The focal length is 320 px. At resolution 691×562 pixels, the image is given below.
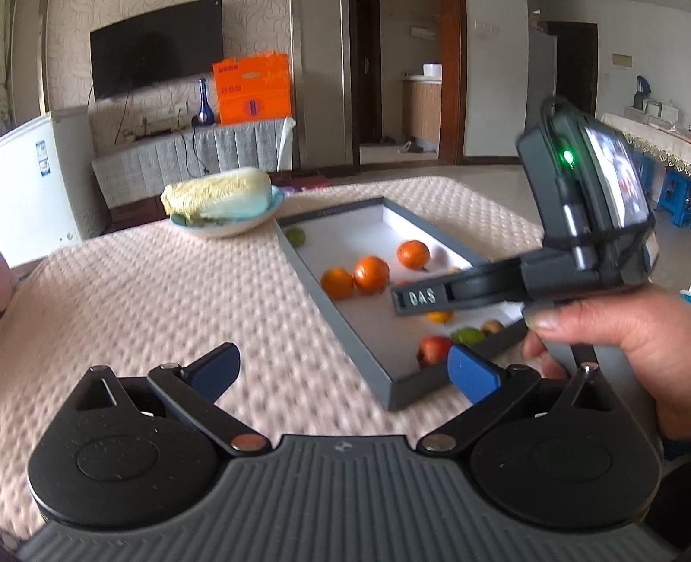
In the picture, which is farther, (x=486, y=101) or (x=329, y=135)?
(x=486, y=101)

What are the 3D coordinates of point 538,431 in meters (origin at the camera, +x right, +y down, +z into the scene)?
(0.042, 0.035, 0.054)

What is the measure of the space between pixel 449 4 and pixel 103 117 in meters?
2.81

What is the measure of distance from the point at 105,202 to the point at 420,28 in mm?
3633

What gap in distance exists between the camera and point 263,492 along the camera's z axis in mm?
42

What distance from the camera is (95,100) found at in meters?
1.42

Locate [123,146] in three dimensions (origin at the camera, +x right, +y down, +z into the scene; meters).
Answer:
(-1.398, -0.788, 1.579)

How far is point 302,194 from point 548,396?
2.001 feet

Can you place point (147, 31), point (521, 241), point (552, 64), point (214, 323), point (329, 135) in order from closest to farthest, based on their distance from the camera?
point (214, 323), point (521, 241), point (147, 31), point (329, 135), point (552, 64)

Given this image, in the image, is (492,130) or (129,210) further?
(492,130)

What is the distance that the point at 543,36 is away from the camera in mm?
2142

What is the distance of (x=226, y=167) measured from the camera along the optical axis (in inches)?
66.40

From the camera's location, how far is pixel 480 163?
106.53 inches

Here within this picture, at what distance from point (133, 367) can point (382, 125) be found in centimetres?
369.7

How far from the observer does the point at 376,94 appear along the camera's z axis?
127.00 inches

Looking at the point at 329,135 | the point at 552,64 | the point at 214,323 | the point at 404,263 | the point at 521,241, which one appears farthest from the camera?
the point at 552,64

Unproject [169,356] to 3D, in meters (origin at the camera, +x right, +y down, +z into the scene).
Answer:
(-0.171, 0.083, 0.276)

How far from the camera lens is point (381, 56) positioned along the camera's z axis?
298.7cm

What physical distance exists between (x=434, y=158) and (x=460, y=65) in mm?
943

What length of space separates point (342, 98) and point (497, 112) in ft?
4.94

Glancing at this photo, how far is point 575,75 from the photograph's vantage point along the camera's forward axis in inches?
106.13

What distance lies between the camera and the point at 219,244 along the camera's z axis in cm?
46.8

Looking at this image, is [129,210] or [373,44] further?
[373,44]
